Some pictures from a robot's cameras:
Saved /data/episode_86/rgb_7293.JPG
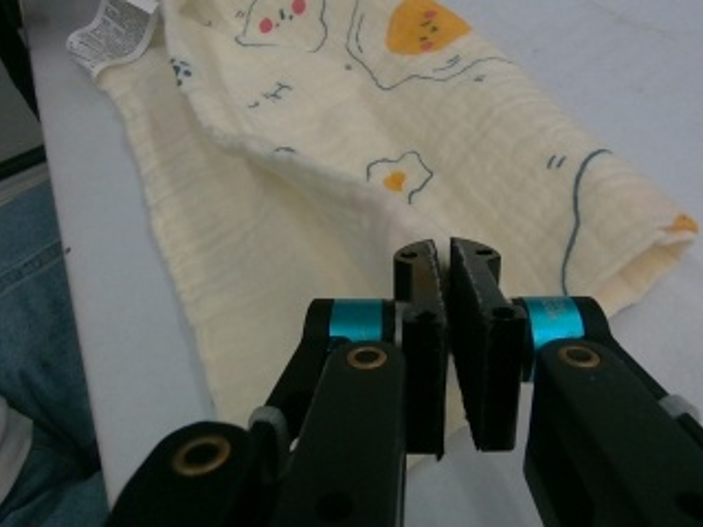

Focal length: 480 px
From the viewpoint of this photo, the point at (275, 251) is 0.178 m away.
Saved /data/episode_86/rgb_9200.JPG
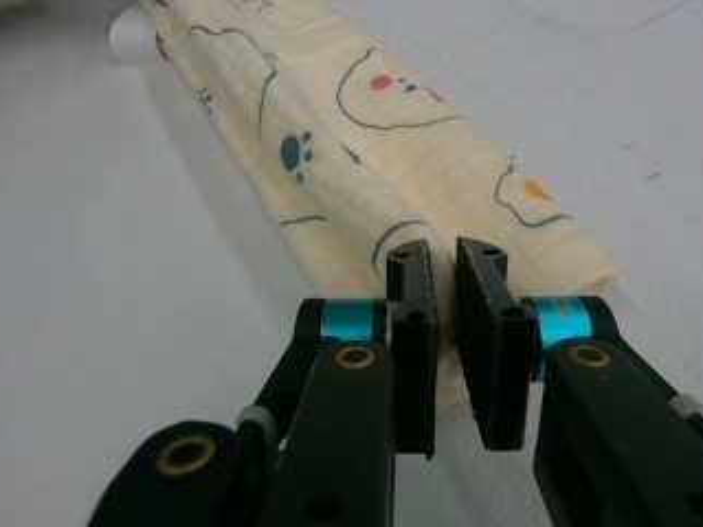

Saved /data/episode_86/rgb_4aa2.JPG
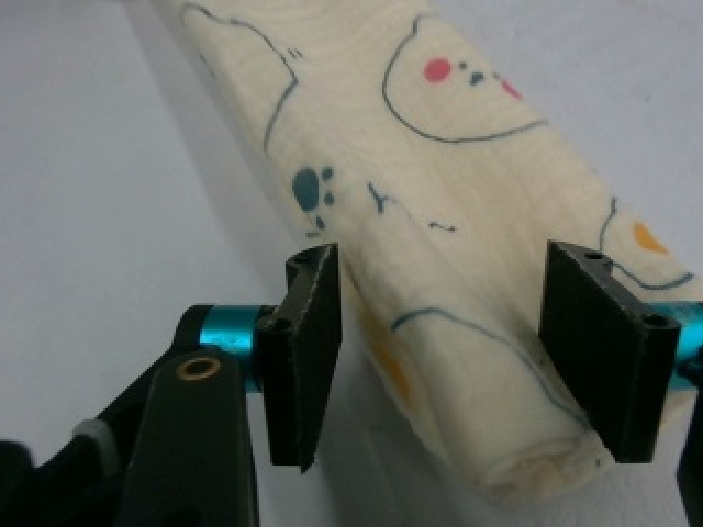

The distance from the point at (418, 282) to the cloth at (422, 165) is 0.048 m.
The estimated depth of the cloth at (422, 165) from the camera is 0.129 m.
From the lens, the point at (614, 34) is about 0.154 m away.
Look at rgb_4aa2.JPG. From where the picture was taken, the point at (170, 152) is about 0.160 m away.
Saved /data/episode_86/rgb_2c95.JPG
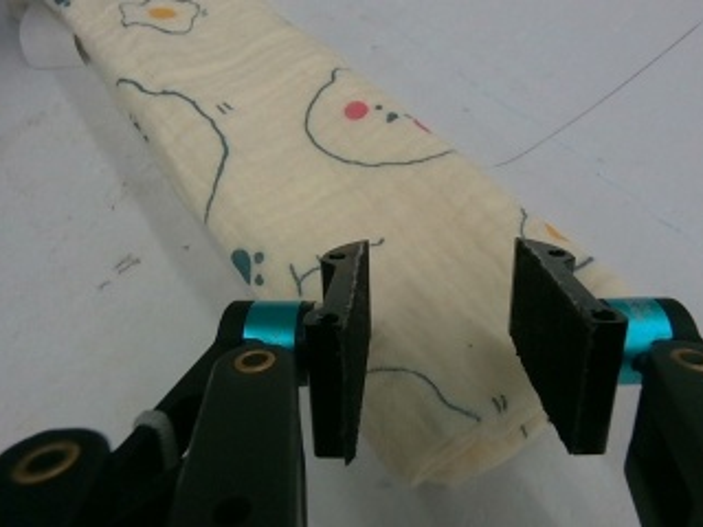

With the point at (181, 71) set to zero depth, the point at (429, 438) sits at -0.074 m.
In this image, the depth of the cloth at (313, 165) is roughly 0.141 m.
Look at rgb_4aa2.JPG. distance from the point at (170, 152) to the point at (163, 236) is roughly 0.033 m
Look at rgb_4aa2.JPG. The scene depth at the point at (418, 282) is 0.092 m.
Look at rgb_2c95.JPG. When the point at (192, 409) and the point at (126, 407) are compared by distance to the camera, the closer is the point at (192, 409).
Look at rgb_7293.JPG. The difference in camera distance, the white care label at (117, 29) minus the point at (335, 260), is 0.126 m.
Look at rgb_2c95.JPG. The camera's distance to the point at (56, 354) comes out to 0.153 m.
